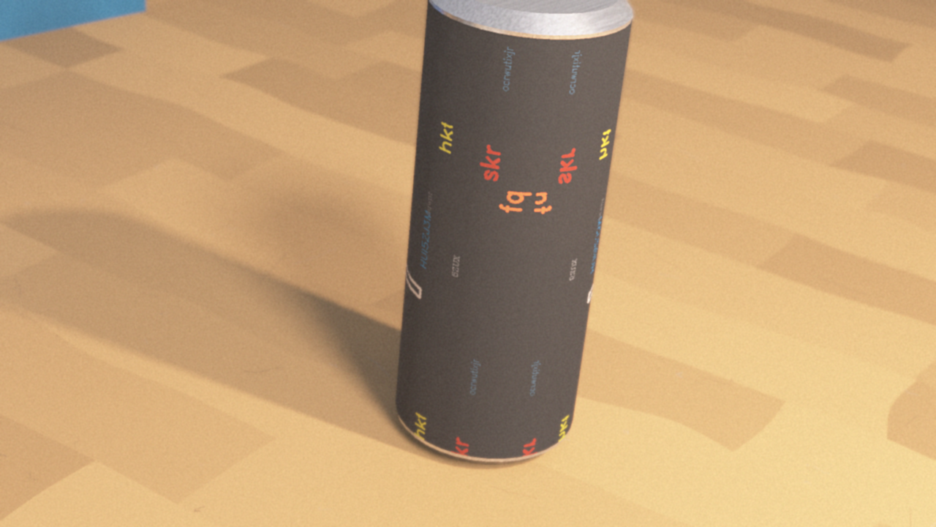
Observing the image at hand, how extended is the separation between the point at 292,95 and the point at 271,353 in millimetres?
220

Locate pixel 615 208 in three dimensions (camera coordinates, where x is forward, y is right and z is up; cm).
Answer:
(57.3, 5.9, 2.2)

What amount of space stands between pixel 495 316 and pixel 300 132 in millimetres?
250

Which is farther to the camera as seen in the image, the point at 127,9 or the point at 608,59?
the point at 127,9

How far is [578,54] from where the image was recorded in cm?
35.3

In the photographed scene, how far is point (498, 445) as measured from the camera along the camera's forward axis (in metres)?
0.404

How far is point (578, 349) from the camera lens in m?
0.406

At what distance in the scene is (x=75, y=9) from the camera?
700mm

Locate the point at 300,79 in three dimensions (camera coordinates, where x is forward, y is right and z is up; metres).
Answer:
(0.667, -0.077, 0.085)

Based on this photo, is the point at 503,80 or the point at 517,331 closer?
the point at 503,80

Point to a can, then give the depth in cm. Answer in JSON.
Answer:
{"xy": [507, 219], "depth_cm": 37.2}

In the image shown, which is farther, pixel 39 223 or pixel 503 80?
pixel 39 223

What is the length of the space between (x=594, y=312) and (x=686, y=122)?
0.194 m

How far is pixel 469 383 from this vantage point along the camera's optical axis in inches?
15.58

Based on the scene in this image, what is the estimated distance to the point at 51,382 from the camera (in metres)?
0.429

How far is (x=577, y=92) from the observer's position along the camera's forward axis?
0.358 meters

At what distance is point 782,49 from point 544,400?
1.391 feet

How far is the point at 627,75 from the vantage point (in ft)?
2.334
